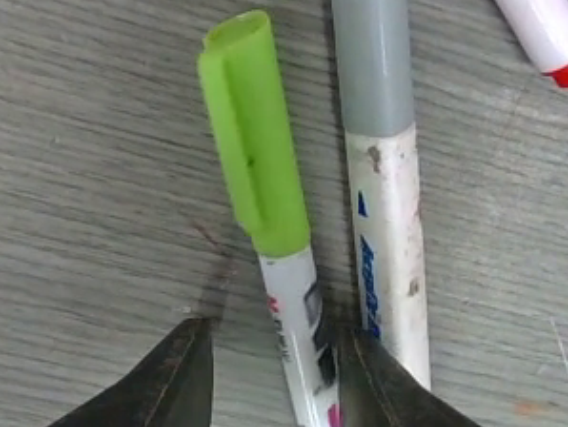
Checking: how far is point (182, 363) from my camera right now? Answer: About 11.5 cm.
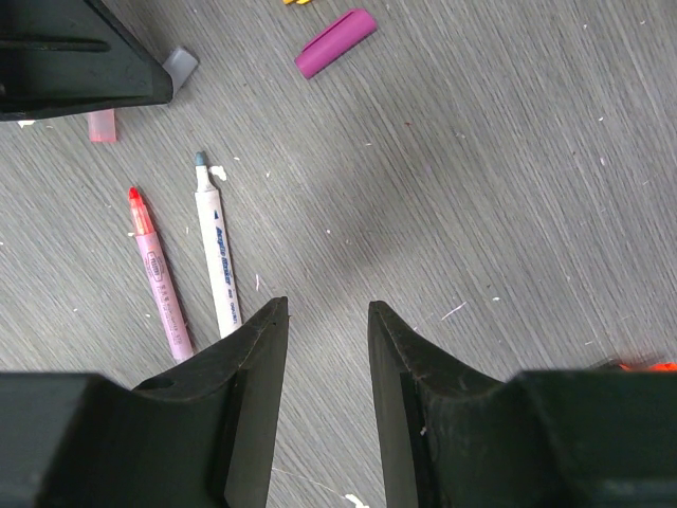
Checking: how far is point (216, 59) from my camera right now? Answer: About 21.0 cm.
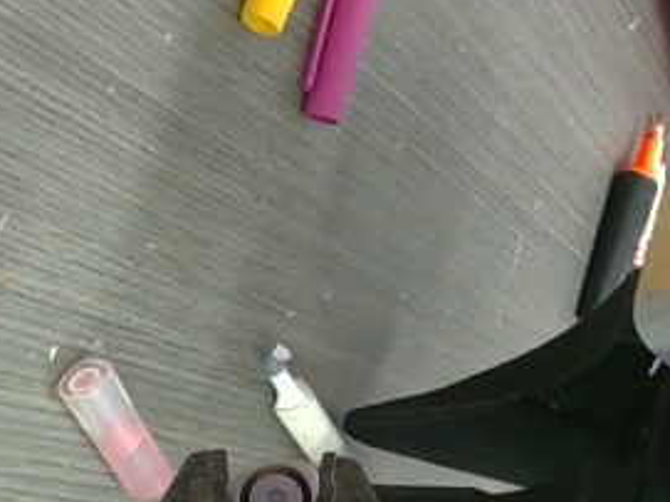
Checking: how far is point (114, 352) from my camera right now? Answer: About 23.0 cm.
